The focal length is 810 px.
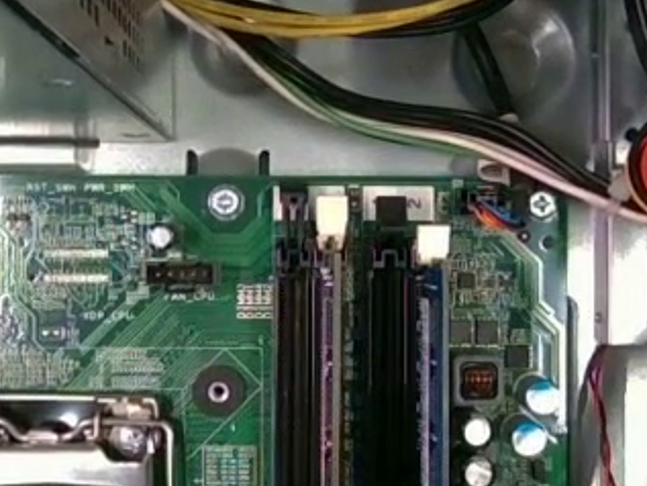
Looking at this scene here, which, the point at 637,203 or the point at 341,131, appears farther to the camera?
the point at 341,131

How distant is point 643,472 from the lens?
204 millimetres

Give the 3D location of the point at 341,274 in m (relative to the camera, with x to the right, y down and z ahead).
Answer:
(0.004, 0.007, 0.173)

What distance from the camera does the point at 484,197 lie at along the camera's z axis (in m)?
0.19

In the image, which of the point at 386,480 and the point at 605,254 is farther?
the point at 605,254

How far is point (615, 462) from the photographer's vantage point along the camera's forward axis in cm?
20.2

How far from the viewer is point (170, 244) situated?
182 mm

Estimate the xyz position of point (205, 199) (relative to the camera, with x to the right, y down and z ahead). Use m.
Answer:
(-0.027, -0.010, 0.185)

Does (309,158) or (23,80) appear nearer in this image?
(23,80)

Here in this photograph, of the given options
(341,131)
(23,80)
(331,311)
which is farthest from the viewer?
(341,131)

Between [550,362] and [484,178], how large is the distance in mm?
44

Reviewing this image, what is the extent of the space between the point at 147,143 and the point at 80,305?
1.62 inches

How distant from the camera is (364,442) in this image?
0.565 feet

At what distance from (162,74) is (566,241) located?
99mm

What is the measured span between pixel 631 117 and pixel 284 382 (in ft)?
0.34

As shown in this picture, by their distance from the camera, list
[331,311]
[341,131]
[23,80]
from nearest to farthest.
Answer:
[23,80] < [331,311] < [341,131]

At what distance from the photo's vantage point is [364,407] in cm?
17.4

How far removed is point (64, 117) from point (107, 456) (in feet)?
0.25

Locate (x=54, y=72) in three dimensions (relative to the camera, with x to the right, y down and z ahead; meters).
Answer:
(-0.038, -0.024, 0.111)

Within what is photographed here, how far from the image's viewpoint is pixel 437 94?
0.20 m

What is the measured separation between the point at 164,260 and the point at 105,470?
4.9 cm

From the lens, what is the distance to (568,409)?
7.73 inches

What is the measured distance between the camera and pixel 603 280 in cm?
19.6
